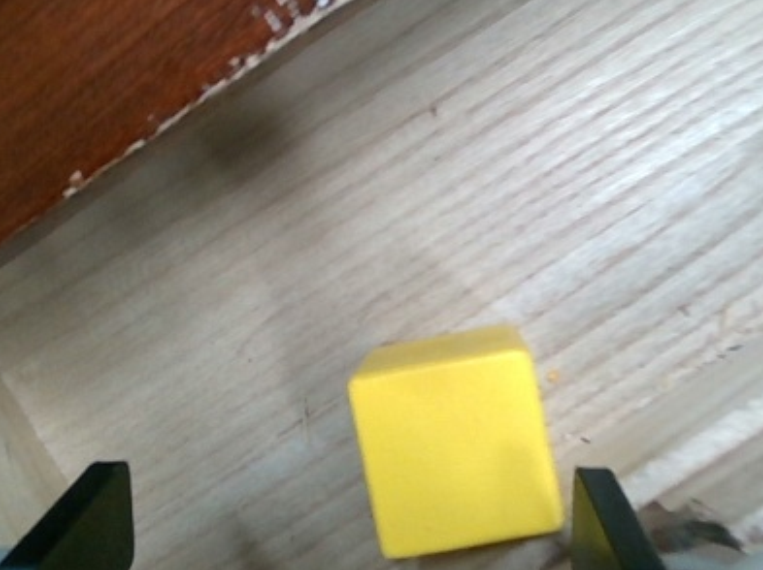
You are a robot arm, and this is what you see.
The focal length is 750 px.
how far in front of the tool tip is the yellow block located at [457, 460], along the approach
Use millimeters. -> 31 mm.
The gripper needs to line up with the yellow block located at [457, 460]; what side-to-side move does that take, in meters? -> 0.024 m right.
